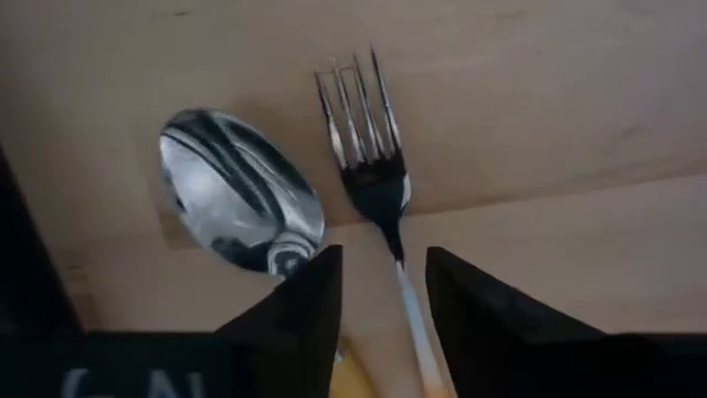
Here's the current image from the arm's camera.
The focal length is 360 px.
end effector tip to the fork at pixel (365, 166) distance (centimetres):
3.2
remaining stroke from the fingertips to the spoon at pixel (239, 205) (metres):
0.006
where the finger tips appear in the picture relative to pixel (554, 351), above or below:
above
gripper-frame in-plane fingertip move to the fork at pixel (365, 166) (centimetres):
left: 0.7, then up: 2.7
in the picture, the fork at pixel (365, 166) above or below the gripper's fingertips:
above
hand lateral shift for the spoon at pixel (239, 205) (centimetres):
left: 4.6
